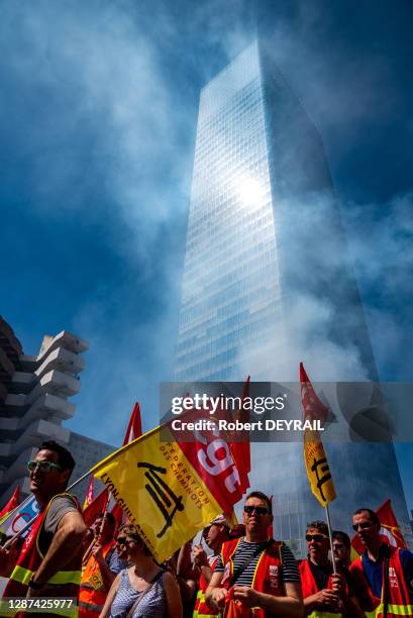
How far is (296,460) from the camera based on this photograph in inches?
2788

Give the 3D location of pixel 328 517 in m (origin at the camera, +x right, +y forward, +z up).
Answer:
(1.28, 4.60, -2.19)

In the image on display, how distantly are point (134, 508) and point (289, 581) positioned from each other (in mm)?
1725

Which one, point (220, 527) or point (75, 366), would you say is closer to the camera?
point (220, 527)

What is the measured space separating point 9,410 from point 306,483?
4508 cm

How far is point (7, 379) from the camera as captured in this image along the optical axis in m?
57.0

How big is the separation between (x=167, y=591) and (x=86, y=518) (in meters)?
6.56

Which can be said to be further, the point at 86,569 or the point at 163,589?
the point at 86,569

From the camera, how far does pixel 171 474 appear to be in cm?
481

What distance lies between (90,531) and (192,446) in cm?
311

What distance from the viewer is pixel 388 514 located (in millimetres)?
8820

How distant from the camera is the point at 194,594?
567 centimetres

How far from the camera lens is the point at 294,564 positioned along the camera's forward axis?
3.37 metres

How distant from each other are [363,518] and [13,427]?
56.4 meters

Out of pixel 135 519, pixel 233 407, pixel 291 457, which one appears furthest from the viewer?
pixel 291 457

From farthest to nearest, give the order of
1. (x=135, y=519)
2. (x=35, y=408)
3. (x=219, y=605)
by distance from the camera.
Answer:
(x=35, y=408)
(x=135, y=519)
(x=219, y=605)

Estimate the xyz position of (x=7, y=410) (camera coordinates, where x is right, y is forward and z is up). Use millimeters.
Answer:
(-25957, 57156, -13242)

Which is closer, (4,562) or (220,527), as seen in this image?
(4,562)

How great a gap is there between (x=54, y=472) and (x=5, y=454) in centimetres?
5407

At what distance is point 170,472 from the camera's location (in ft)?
15.8

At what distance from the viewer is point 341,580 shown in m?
4.17

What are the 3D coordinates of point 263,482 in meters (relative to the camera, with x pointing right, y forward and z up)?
(9.46, 73.25, -28.96)

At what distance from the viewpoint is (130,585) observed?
3.70 m
